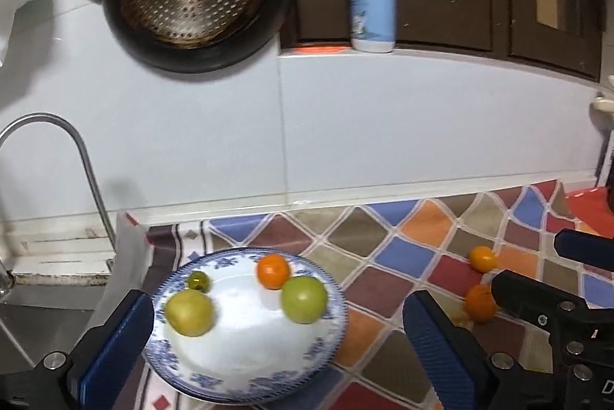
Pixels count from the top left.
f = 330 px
Question: The yellow-green round fruit located at (189, 310) needs to end up where the small orange located at (271, 269) is; how far left/right, up/down and forward/back should it go by the camera's axes?
Answer: Right by 7.8 cm; up by 3.0 cm; forward by 6.1 cm.

Question: Work out the camera-relative left/right, up/down and forward/back move that takes the yellow-green round fruit located at (189, 310) to the spot where the plate located at (256, 356) is.
Answer: Right by 6.5 cm; down by 4.3 cm; back by 0.7 cm.

Question: So the gripper opens to 2.3 cm. Is the small orange located at (271, 269) too wide for it? Return a boolean.
Answer: True

